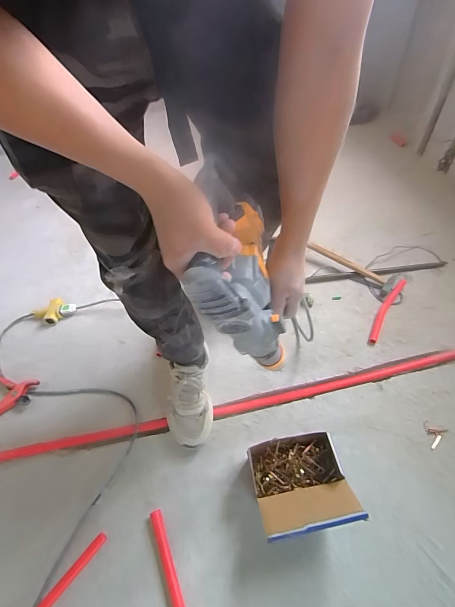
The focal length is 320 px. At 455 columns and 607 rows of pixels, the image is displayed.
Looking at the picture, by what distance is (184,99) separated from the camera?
1.413 ft

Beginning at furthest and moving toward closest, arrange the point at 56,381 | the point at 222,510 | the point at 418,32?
the point at 418,32
the point at 56,381
the point at 222,510

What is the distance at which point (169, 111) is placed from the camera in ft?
1.417

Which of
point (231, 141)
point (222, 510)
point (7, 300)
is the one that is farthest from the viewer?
point (7, 300)

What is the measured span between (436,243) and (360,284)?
2.067 feet

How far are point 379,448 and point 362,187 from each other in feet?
4.949

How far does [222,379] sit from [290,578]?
1.399 ft

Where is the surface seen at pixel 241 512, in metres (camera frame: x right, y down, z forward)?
(0.030, 0.448, 0.679)

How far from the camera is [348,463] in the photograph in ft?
2.349

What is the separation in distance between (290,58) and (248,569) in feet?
2.720

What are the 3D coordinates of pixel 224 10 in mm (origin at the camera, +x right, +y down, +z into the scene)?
(-3, -354, 383)

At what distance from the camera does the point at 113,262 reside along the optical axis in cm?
49.9

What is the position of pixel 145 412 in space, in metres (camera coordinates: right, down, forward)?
(-0.218, 0.290, 0.842)

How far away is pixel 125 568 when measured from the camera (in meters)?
0.627

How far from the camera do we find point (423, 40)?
1.418m

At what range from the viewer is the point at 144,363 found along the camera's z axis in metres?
0.924

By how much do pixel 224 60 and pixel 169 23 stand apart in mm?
78

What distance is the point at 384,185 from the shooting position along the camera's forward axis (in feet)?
5.570

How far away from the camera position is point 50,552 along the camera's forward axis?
0.653m

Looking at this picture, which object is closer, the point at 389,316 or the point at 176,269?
the point at 176,269

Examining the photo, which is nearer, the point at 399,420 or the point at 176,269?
the point at 176,269

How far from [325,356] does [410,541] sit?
1.418ft

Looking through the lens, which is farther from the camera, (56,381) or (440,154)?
(440,154)
